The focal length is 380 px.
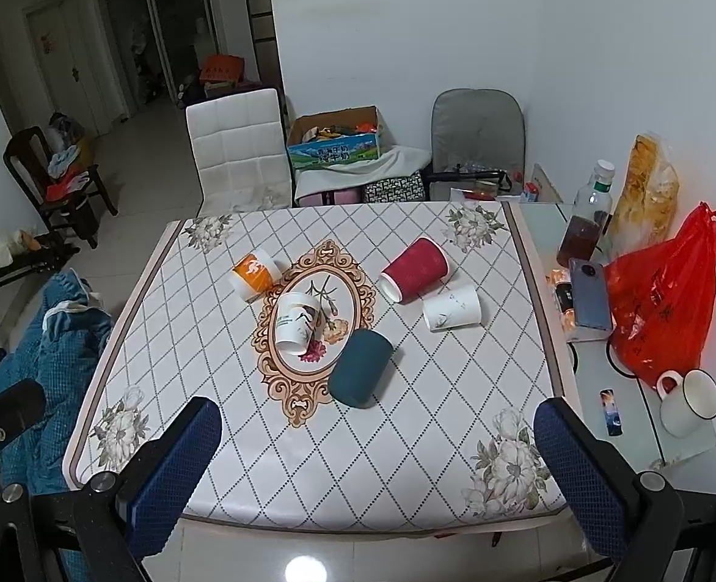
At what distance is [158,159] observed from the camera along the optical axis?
3.036 metres

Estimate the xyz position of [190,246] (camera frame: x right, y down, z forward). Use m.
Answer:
(-0.419, -0.112, 0.872)

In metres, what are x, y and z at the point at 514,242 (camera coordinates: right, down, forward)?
(0.349, -0.110, 0.788)

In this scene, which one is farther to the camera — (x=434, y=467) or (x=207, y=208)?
(x=207, y=208)

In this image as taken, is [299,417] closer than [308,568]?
Yes

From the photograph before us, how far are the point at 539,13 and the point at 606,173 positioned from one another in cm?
100.1

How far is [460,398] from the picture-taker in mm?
562

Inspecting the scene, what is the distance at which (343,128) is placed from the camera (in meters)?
1.444

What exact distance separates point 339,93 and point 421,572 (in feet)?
5.901

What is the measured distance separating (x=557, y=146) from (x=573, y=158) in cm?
13.6

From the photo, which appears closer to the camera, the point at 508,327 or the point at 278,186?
the point at 508,327

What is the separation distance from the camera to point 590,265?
628mm

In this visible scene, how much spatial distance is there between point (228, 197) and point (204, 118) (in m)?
0.376

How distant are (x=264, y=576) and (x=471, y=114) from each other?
6.170ft

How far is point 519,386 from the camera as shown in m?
0.562

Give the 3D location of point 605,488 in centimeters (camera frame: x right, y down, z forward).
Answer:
(5.6, 4.5, 6.3)

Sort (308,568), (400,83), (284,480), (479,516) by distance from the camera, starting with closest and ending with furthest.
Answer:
(479,516) < (284,480) < (308,568) < (400,83)

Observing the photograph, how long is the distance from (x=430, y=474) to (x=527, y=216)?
2.169 ft

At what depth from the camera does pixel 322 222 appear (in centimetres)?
88.2

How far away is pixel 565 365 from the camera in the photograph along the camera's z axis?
572 mm

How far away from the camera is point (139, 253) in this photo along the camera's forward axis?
2130 mm

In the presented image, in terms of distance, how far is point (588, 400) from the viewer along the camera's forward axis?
1.736 feet

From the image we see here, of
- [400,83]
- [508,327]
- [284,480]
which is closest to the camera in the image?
[284,480]
